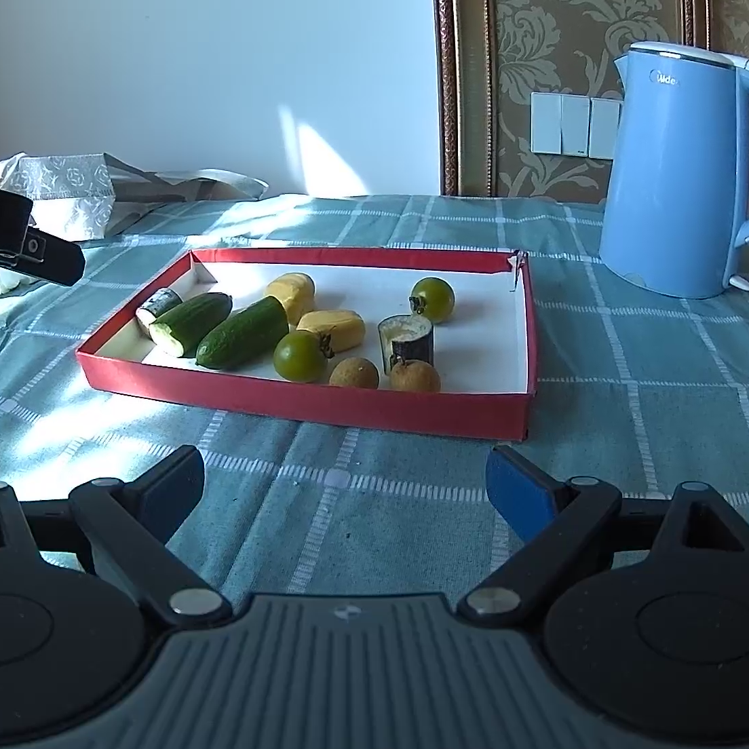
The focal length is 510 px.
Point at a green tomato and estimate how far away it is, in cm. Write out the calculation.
Location: (431, 297)
Opposite edges: (414, 287), (453, 310)
Span in pixels = sqrt((453 - 414)^2 + (310 - 287)^2) = 45 px
Actual span ≈ 3.4 cm
Depth = focal length * actual span / span in pixels = 510 * 3.4 / 45 = 38.5 cm
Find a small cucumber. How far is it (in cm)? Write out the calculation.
Location: (254, 330)
Opposite edges: (230, 317), (254, 358)
Span in pixels = sqrt((254 - 230)^2 + (358 - 317)^2) = 48 px
Actual span ≈ 3.4 cm
Depth = focal length * actual span / span in pixels = 510 * 3.4 / 48 = 36.1 cm
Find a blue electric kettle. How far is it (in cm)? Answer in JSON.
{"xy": [676, 226], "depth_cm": 38.5}
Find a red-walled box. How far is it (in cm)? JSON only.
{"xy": [484, 349], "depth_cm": 35.6}
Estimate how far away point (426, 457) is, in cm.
27.9
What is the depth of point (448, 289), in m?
0.377
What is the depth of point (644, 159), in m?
0.391
